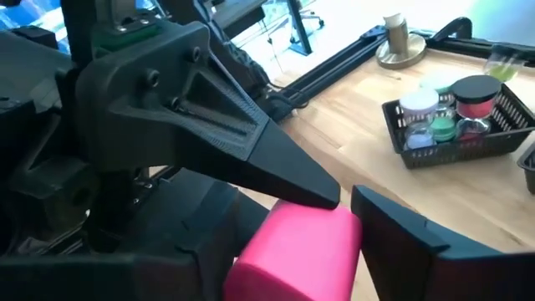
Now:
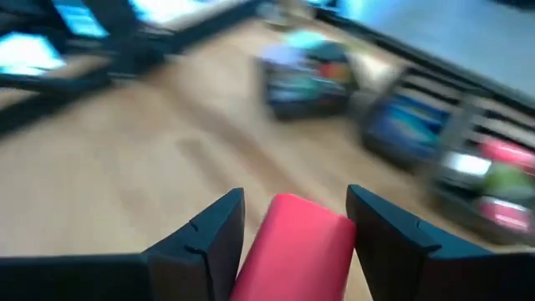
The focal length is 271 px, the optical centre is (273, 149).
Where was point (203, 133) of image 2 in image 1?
hidden
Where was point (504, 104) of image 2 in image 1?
out of view
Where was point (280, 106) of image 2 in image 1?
[418, 152]
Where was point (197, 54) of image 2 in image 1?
[314, 104]
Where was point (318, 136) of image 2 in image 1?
[468, 183]
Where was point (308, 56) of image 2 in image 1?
[448, 96]
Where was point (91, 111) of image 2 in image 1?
hidden
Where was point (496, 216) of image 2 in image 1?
out of view
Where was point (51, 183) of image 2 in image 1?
hidden
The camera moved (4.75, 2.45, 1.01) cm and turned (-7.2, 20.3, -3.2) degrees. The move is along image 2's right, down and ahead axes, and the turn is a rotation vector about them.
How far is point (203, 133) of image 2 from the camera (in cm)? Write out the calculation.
Match in image 1: hidden, so can't triangulate
Estimated depth ≈ 43.1 cm
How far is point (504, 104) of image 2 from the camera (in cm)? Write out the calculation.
Match in image 1: out of view, so can't triangulate
Estimated depth ≈ 39.4 cm
